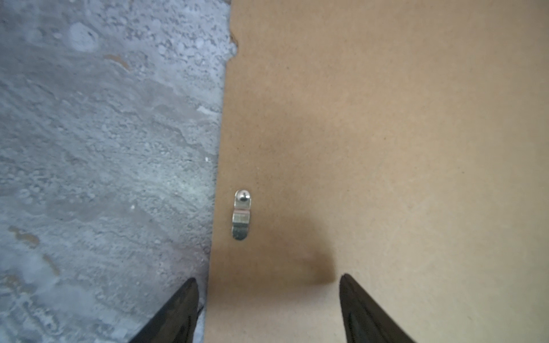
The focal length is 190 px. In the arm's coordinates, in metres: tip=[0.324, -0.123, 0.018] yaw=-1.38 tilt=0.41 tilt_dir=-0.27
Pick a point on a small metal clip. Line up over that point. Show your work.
Small metal clip: pixel (243, 198)
Spot straight below the gripper: (265, 279)
Offset right in the image: about -0.010 m
Offset up in the image: about 0.041 m
Image right, in the arm's axes = (cos(yaw), sin(yaw)) = (cos(-1.38), sin(-1.38)) = (0.190, -0.982)
Image up, in the arm's axes = (-sin(yaw), cos(yaw)) = (0.982, 0.190)
Move = offset right * image right + offset up * image up = -0.010 * (0.190, -0.982) + 0.041 * (0.982, 0.190) = (0.038, 0.018) m
Goal = tip + move = (0.324, -0.123) + (0.038, 0.018) = (0.362, -0.105) m
Length of the move = sqrt(0.038^2 + 0.018^2) = 0.042 m
Lined up before moving (within 0.02 m)? 0.042 >= 0.02, so no
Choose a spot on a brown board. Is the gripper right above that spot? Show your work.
Brown board: pixel (384, 148)
Spot straight below the gripper: (265, 279)
Offset right in the image: about 0.060 m
Offset up in the image: about 0.064 m
Image right, in the arm's axes = (cos(yaw), sin(yaw)) = (cos(-1.38), sin(-1.38)) = (0.190, -0.982)
Image up, in the arm's axes = (-sin(yaw), cos(yaw)) = (0.982, 0.190)
Move = offset right * image right + offset up * image up = 0.060 * (0.190, -0.982) + 0.064 * (0.982, 0.190) = (0.074, -0.047) m
Goal = tip + move = (0.324, -0.123) + (0.074, -0.047) = (0.398, -0.170) m
Length of the move = sqrt(0.074^2 + (-0.047)^2) = 0.088 m
Lined up (within 0.02 m)? 0.088 >= 0.02, so no
